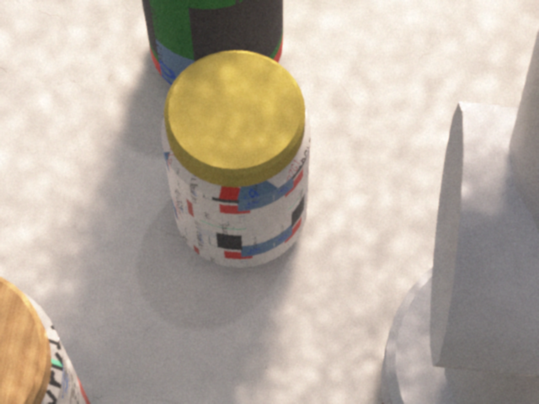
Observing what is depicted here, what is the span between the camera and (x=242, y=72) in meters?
0.539

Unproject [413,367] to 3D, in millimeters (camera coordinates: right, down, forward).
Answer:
(62, 71, 554)

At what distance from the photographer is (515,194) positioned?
397 mm

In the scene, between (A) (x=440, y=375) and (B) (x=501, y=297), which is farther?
(A) (x=440, y=375)

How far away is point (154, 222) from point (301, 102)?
12.3 centimetres

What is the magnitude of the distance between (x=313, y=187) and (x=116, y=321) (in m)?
0.115

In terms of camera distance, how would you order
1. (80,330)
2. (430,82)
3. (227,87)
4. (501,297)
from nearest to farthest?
(501,297) < (227,87) < (80,330) < (430,82)

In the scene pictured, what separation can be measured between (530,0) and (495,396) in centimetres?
25.2

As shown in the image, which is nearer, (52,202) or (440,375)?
(440,375)

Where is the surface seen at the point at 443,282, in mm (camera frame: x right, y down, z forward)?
(58, 27, 431)

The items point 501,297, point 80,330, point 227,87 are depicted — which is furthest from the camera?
point 80,330

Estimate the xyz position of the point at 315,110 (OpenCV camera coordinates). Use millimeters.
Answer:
(23, -46, 647)

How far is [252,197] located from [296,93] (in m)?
0.047

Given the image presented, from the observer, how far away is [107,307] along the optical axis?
1.981 feet

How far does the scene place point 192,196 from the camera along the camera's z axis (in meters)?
0.548

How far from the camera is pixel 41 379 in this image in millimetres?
462

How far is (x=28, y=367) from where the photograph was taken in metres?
0.462

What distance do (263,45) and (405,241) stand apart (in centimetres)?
11.5

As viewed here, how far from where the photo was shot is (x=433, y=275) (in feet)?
1.559

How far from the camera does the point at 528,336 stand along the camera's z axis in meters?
0.404

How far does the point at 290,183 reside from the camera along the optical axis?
0.544 metres

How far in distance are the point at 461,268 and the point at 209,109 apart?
0.170 meters

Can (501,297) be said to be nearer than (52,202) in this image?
Yes
